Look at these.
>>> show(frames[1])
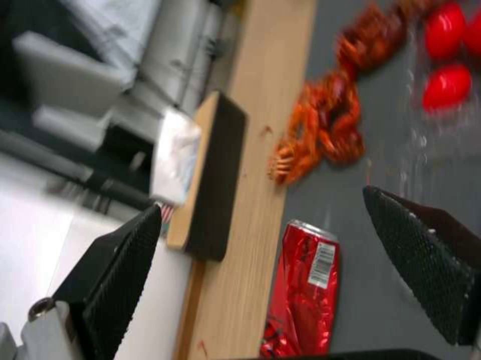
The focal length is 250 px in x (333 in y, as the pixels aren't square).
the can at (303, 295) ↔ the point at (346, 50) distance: 221mm
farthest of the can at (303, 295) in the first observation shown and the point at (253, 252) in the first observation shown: The point at (253, 252) in the first observation shown
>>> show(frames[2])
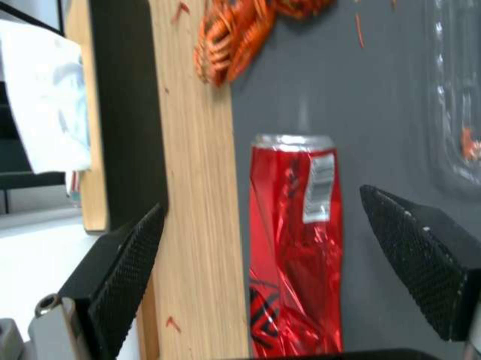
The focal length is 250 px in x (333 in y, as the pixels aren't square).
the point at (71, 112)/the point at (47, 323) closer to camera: The point at (47, 323)
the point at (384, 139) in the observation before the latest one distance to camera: 255mm
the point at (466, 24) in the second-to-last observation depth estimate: 206mm
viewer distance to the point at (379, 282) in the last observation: 171mm
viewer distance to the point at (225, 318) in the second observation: 283mm
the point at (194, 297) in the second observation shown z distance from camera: 319mm
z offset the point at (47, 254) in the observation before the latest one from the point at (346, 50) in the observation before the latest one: 48mm
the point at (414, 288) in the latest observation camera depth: 87mm
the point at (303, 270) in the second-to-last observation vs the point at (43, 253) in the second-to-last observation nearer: The point at (303, 270) in the second-to-last observation
